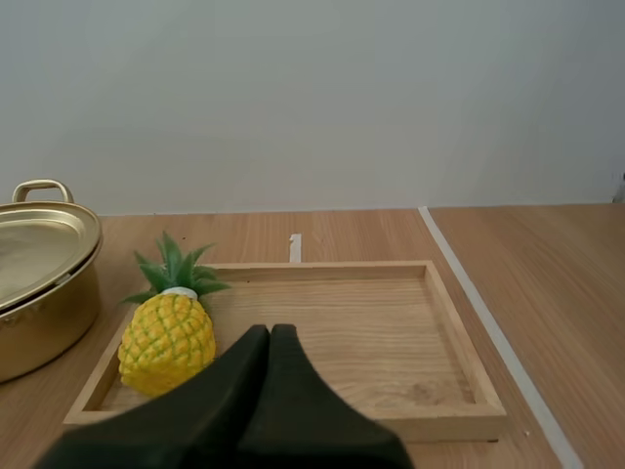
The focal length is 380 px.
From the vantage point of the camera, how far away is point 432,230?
1.451 ft

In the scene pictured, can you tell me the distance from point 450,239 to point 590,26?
0.853ft

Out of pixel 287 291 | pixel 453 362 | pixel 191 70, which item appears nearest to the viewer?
pixel 453 362

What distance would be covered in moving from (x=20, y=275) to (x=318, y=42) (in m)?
0.336

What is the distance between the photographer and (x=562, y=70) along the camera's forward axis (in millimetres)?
411

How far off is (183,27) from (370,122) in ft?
0.719

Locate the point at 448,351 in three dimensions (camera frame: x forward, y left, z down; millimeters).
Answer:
(280, -98, 84)

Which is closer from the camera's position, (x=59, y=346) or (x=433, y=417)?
(x=433, y=417)

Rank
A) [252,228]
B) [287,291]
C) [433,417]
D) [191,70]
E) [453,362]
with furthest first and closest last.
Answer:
[252,228]
[191,70]
[287,291]
[453,362]
[433,417]

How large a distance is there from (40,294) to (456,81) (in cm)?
43.0

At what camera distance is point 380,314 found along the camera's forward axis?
315 millimetres

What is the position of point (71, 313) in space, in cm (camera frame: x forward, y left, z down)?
(28.6, 18.5, 5.7)

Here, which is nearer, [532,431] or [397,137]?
[532,431]

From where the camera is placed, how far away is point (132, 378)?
224 millimetres

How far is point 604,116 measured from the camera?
0.438m

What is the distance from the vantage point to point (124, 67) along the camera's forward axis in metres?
0.398

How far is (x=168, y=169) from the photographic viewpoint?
0.461 meters

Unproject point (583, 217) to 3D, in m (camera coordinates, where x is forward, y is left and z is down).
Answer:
(0.460, -0.327, -0.025)

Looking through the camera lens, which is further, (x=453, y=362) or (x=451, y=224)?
(x=451, y=224)

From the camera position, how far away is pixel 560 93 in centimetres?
42.3

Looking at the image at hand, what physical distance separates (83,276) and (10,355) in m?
0.067

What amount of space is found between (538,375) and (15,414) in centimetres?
35.9

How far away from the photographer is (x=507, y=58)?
0.404 m
